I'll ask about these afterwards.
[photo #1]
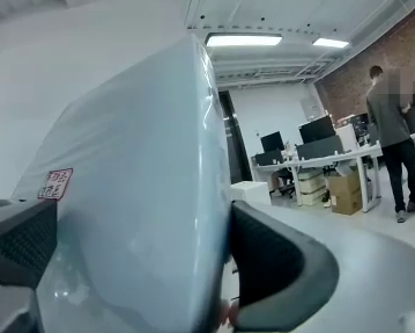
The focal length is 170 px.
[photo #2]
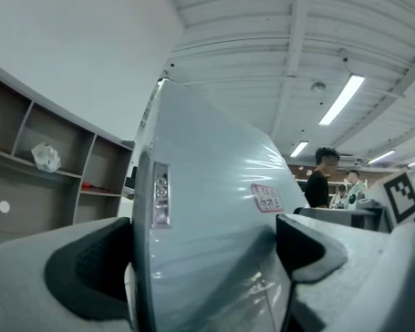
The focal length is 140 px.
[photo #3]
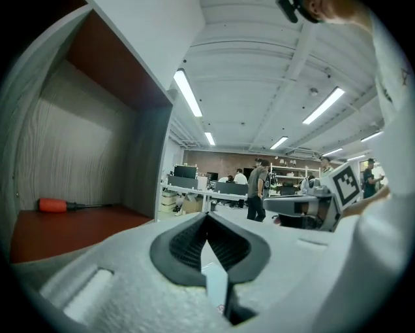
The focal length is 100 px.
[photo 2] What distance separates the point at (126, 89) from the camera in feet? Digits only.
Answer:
2.5
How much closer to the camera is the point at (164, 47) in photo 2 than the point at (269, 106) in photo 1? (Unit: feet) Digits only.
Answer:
11.9
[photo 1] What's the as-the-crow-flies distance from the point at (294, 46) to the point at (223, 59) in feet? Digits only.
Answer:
5.5
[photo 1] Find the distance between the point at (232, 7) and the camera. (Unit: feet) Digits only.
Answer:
5.7
